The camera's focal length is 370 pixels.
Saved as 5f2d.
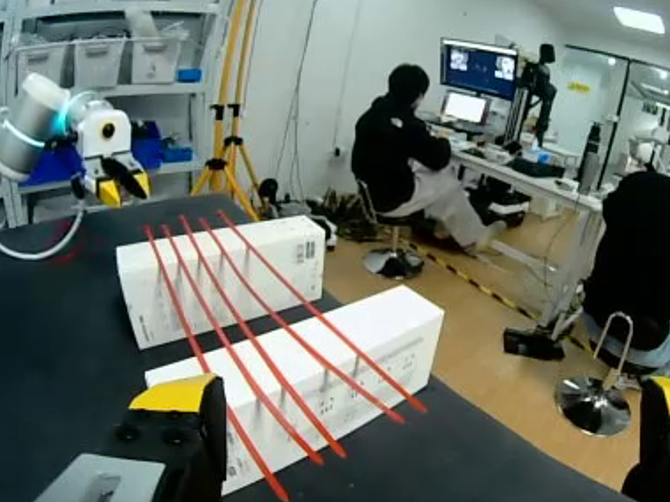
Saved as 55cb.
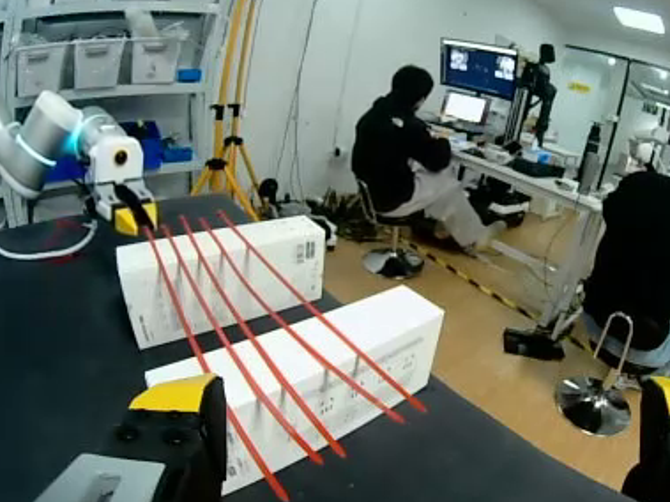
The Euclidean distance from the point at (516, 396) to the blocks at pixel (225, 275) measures 1.37 m.
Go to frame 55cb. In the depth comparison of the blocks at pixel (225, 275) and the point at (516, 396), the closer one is the blocks at pixel (225, 275).
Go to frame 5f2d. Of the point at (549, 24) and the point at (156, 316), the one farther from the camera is the point at (549, 24).
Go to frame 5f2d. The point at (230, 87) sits 2.31 m from the camera.
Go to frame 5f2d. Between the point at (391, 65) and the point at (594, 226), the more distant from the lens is the point at (391, 65).
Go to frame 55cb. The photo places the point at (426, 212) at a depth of 2.11 m.
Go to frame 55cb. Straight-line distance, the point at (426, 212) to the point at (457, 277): 0.45 m.
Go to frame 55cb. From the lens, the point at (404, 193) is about 1.85 m away.
